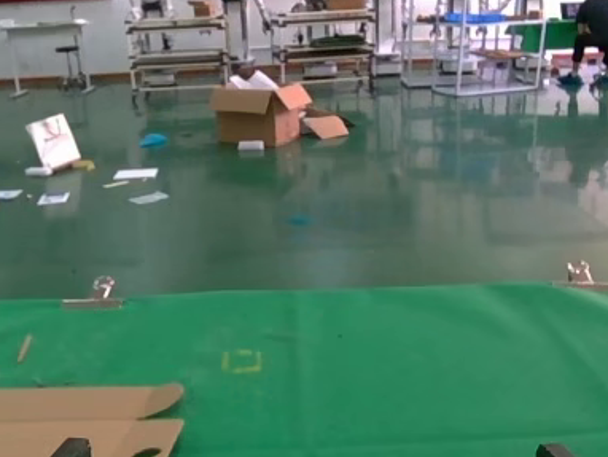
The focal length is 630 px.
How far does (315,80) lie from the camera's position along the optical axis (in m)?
6.724

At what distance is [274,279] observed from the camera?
2.681m

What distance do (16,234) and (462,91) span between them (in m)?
4.575

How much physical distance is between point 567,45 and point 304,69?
104.77 inches

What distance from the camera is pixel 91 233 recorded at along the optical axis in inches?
122.75

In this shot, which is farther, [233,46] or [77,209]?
[233,46]

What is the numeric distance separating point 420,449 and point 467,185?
3.476 meters

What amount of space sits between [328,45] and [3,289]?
15.654 ft

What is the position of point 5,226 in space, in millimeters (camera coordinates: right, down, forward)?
(-1571, -8, 3208)

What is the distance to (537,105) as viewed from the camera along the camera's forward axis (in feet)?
19.192

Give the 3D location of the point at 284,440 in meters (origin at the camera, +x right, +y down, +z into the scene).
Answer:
(-0.017, 0.174, 0.525)

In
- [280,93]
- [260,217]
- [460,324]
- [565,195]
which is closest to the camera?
[460,324]

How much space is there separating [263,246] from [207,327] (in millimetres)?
2295

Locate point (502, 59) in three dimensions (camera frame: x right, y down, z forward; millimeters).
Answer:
(2066, -1768, 6507)

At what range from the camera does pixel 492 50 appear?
6.401 meters

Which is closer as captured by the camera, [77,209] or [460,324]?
[460,324]

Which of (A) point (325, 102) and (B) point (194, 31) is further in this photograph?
(B) point (194, 31)

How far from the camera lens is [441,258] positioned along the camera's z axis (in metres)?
2.892

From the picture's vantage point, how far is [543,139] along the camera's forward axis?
485.6 centimetres

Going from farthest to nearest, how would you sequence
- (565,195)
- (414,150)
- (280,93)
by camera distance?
(414,150)
(280,93)
(565,195)

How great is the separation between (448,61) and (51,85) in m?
4.474

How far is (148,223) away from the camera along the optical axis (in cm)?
323.7

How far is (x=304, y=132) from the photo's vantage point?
488.3 cm
